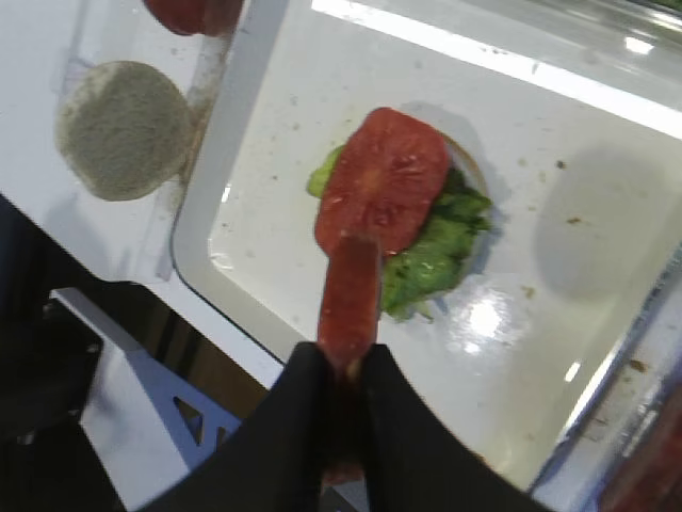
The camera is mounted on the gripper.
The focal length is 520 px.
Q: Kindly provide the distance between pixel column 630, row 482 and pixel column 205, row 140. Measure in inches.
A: 10.9 in
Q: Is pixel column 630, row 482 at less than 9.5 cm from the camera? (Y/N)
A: N
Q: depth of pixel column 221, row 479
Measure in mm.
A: 68 mm
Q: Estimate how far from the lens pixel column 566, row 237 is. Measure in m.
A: 0.243 m
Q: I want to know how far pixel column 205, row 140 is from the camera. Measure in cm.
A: 32.6 cm
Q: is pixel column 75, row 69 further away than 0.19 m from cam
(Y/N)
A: Y
